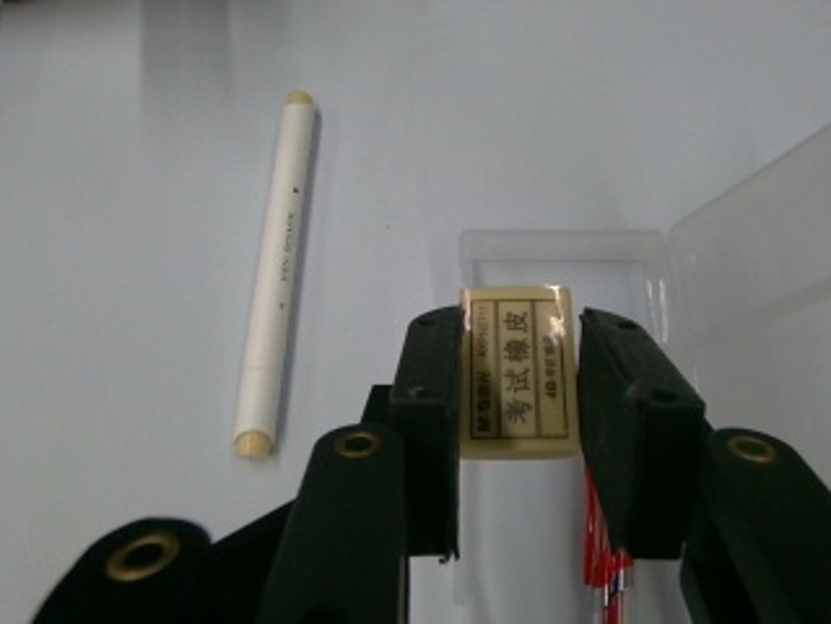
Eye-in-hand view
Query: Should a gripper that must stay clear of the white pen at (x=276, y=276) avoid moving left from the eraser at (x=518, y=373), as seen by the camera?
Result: yes
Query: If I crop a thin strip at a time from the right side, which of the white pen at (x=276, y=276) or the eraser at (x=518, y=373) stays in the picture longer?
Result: the white pen
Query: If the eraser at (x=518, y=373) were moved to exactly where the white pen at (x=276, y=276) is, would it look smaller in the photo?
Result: yes
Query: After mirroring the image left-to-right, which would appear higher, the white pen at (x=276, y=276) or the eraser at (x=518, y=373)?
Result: the white pen
